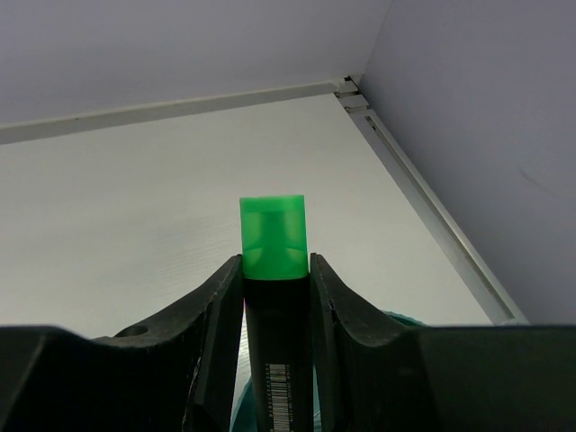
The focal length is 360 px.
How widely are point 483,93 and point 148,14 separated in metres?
0.326

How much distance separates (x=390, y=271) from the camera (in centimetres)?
32.2

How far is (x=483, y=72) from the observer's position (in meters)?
0.339

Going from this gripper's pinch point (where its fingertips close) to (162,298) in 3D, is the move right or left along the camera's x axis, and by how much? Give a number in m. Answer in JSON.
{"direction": "left", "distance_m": 0.092}

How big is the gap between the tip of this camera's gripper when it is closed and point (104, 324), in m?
0.173

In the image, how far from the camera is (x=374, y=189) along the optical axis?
37.4 centimetres

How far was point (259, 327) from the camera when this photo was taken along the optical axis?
0.137 meters

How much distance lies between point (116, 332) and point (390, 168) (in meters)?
0.318

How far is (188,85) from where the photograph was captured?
39.9cm

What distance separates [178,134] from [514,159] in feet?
1.083

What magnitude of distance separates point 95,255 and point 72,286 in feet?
0.094

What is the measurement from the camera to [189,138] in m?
0.366

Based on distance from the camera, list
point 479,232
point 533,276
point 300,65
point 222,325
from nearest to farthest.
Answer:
point 222,325 < point 533,276 < point 479,232 < point 300,65

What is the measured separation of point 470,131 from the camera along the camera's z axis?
0.369 meters

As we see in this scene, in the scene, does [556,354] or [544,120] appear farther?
[544,120]

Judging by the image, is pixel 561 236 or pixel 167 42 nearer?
pixel 561 236

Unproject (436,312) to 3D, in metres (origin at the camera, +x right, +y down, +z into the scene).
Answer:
(0.128, 0.082, 0.308)

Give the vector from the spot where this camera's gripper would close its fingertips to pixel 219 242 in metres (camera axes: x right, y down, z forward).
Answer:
(-0.055, 0.001, 0.157)

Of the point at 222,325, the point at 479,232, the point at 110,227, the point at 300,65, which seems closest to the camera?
the point at 222,325

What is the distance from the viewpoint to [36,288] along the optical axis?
0.842ft

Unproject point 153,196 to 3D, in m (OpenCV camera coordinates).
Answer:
(-0.123, -0.020, 0.319)

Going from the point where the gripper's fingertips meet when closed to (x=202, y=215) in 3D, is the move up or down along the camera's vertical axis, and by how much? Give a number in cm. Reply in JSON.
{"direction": "up", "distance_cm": 2.2}

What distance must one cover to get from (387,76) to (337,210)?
222 mm

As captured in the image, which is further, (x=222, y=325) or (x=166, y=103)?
(x=166, y=103)

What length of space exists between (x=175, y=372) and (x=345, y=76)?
495 millimetres

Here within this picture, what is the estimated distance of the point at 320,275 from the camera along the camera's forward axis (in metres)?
0.119

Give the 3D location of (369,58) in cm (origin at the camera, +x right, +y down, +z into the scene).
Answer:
(10.9, -21.9, 48.3)
